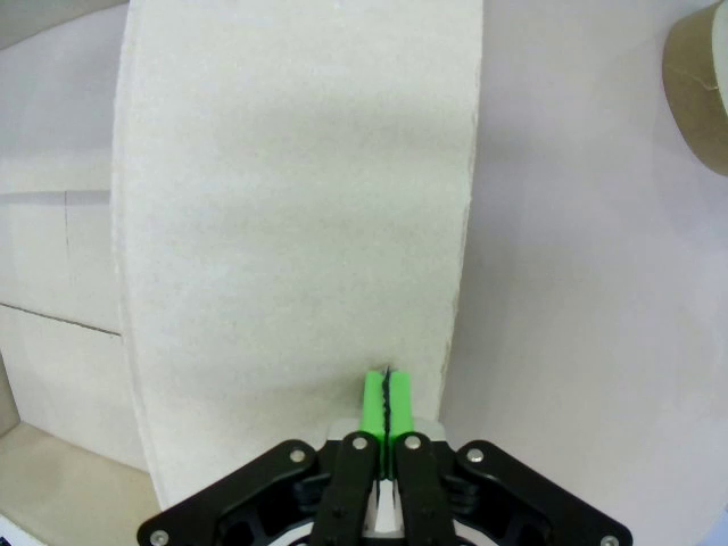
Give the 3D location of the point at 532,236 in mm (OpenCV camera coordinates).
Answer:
(89, -26, 205)

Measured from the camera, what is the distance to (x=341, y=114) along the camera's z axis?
0.12 metres

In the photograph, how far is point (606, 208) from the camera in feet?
0.65

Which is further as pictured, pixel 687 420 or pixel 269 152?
pixel 687 420

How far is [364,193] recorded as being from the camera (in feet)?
0.42

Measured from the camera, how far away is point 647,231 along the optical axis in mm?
198

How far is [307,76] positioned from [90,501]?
32.1cm

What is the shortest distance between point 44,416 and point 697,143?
53.7cm

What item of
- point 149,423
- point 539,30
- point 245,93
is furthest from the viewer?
point 539,30

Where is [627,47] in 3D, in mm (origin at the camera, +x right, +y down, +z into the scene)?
(150, -137, 170)

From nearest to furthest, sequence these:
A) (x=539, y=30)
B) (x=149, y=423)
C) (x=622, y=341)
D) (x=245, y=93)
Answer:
(x=245, y=93) → (x=149, y=423) → (x=539, y=30) → (x=622, y=341)

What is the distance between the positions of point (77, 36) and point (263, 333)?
9.83 inches

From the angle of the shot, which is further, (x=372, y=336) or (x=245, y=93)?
(x=372, y=336)

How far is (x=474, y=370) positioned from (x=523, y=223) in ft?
0.29

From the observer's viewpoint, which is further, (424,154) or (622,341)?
(622,341)

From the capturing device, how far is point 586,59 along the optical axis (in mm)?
176

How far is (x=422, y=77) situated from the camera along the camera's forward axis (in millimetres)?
119

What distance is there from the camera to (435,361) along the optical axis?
0.484ft

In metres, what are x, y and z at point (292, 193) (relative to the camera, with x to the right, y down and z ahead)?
(-0.023, -0.028, 0.124)

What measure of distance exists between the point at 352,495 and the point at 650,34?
10.81 inches

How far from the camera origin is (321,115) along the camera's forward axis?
0.12m

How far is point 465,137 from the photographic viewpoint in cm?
12.6

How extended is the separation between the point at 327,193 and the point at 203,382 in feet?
0.26
